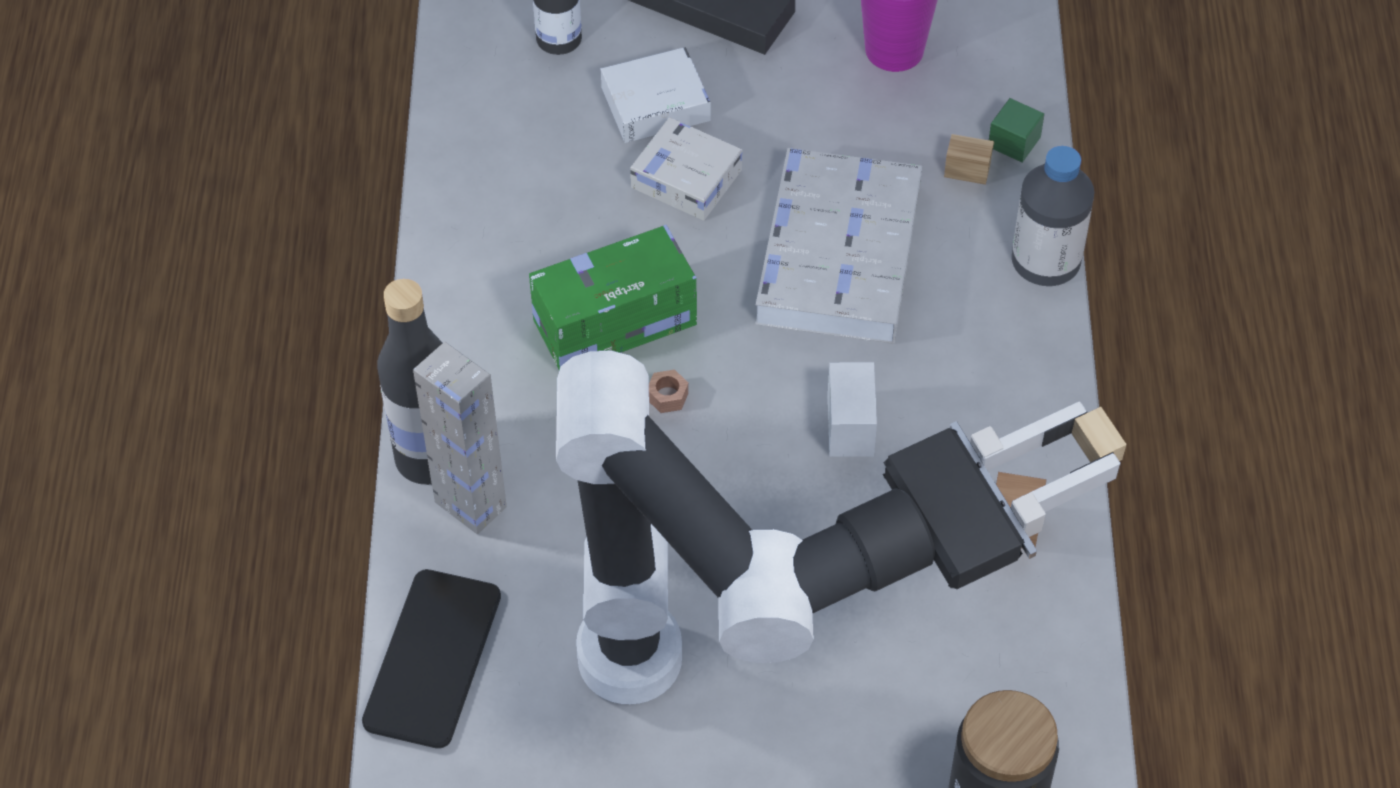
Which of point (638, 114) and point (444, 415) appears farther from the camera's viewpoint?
point (638, 114)

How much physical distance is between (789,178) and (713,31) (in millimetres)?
217

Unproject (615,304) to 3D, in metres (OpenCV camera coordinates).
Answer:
(-0.073, -0.077, 2.246)

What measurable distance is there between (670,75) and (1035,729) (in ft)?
2.613

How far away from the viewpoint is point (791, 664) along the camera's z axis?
2124 mm

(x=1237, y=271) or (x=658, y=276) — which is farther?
(x=1237, y=271)

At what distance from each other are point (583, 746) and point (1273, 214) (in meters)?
1.620

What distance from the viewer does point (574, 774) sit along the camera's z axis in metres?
2.069

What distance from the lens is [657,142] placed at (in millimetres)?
2402

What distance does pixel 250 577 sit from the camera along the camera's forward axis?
306.7 centimetres

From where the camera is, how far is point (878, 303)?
2296 millimetres

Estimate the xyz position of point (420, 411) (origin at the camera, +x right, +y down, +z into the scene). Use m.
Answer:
(-0.225, 0.014, 2.101)

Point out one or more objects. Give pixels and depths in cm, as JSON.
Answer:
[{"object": "block", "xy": [1097, 435], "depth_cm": 185.7}, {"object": "box", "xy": [655, 93], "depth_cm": 243.9}]

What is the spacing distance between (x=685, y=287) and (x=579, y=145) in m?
0.244

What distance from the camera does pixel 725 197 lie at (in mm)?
2404

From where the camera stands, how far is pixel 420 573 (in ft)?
7.104

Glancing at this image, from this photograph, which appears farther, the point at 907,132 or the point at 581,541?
the point at 907,132

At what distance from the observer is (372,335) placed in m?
3.268
